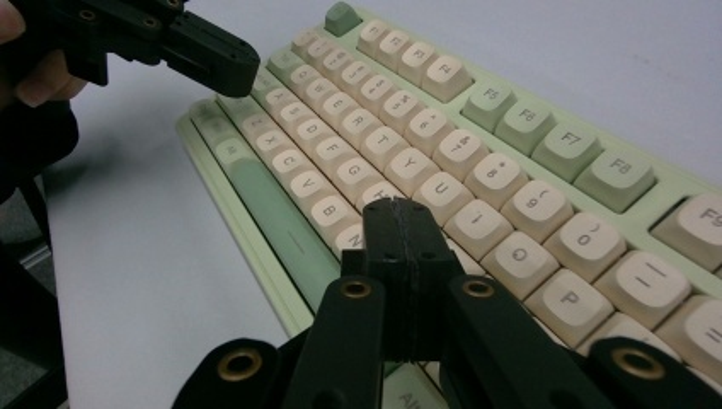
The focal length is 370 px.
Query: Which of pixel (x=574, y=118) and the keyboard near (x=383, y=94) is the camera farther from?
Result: The keyboard near (x=383, y=94).
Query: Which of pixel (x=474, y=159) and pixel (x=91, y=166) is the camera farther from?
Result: Pixel (x=91, y=166).
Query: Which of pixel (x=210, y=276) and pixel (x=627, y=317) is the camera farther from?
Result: Pixel (x=210, y=276).
